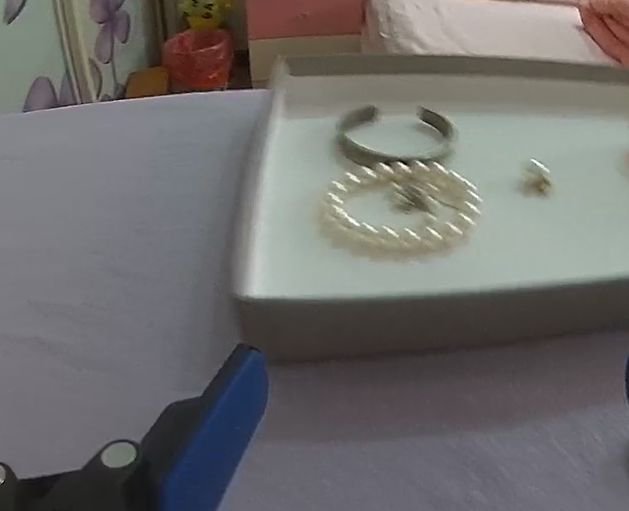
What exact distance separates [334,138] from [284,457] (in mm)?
192

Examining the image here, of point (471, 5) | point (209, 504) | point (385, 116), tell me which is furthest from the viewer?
point (471, 5)

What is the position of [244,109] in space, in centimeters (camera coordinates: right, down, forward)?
(-5.0, -9.7, 33.5)

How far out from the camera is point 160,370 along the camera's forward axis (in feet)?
0.615

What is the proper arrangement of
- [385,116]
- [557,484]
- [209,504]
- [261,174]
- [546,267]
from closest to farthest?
1. [209,504]
2. [557,484]
3. [546,267]
4. [261,174]
5. [385,116]

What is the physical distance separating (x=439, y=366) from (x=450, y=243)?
0.067 metres

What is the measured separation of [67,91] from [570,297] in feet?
4.751

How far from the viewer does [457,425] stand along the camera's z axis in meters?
0.160

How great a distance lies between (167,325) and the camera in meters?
0.203

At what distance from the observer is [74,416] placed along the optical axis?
173 millimetres

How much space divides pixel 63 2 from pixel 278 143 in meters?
1.251

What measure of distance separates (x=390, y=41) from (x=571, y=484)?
138.0 cm

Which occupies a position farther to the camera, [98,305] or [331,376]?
[98,305]

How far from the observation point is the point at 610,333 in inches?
7.00

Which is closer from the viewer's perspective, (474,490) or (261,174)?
(474,490)

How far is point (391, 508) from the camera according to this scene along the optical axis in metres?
0.142

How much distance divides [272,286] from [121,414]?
0.082 meters

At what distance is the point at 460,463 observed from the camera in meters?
0.150

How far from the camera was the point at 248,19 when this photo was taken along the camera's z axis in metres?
1.719

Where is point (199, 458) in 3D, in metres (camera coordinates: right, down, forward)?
(-0.022, 0.036, 0.084)

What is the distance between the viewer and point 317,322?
16.7 cm

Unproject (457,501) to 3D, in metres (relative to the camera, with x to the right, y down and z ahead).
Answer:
(0.040, 0.078, 0.140)

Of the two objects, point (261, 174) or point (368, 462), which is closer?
point (368, 462)
